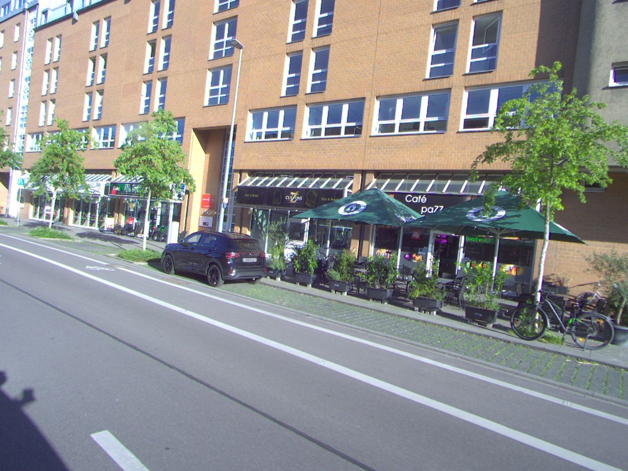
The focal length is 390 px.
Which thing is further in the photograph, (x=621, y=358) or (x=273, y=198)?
(x=273, y=198)

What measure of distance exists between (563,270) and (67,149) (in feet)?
78.2

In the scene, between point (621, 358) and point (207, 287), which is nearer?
point (621, 358)

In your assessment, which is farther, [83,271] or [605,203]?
[605,203]

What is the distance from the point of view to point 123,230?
27800 mm

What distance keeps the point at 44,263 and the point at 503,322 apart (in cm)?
1328

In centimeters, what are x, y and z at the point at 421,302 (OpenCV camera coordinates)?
(280, 168, 1010)

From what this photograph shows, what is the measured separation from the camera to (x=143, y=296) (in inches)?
333

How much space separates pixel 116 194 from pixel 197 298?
71.6 feet

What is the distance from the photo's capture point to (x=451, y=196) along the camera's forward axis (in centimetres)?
1536

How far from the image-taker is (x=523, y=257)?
1801 centimetres

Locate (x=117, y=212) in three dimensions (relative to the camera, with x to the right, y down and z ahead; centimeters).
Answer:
(-1508, -169, 2945)

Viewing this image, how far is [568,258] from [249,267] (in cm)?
1151

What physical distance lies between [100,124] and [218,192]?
517 inches

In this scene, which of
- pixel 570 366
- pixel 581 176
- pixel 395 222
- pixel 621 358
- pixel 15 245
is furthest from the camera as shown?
pixel 15 245

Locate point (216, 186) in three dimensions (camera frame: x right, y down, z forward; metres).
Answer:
(-6.28, -3.00, 24.83)

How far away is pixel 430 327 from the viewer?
8.84 meters

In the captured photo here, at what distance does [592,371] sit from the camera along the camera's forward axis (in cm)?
677

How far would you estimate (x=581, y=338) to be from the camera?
26.1 feet

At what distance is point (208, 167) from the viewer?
2533 cm

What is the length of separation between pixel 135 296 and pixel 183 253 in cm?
438

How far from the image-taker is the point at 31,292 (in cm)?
723

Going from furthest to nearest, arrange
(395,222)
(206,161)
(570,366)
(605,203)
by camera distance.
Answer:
(206,161) → (605,203) → (395,222) → (570,366)
